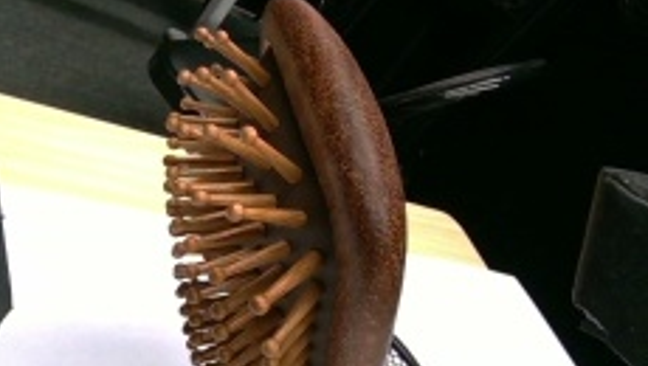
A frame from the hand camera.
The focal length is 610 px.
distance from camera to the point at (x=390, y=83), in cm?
The distance between the lens and the point at (x=390, y=83) is 147.3 cm.
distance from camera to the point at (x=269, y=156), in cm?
The distance between the lens and the point at (x=269, y=156) is 10.6 cm.
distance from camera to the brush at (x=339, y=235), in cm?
The distance between the lens and the brush at (x=339, y=235) is 9.8 cm.
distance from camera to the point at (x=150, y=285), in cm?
The distance between the lens and the point at (x=150, y=285) is 32.5 cm.
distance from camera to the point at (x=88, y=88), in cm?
The distance between the lens and the point at (x=88, y=88) is 147.5 cm.
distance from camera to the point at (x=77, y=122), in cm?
The distance between the lens and the point at (x=77, y=122) is 40.3 cm.
